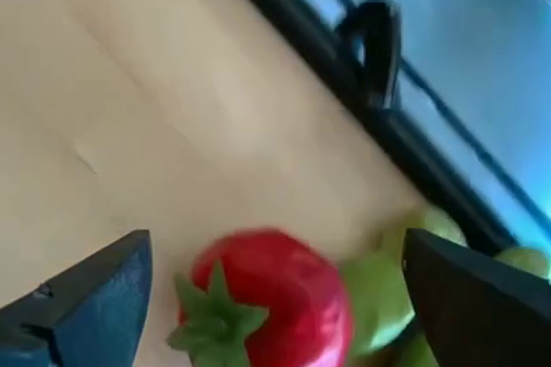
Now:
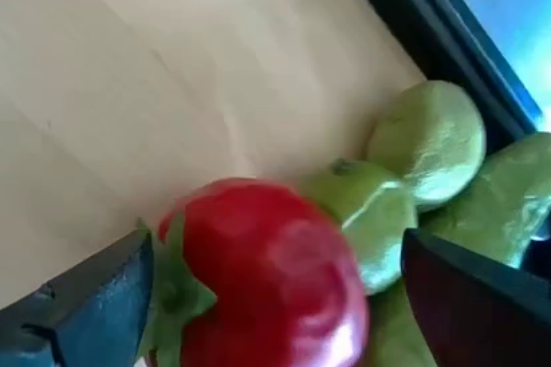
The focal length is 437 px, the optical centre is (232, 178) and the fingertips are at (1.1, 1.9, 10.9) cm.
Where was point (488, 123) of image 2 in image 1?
[472, 239]
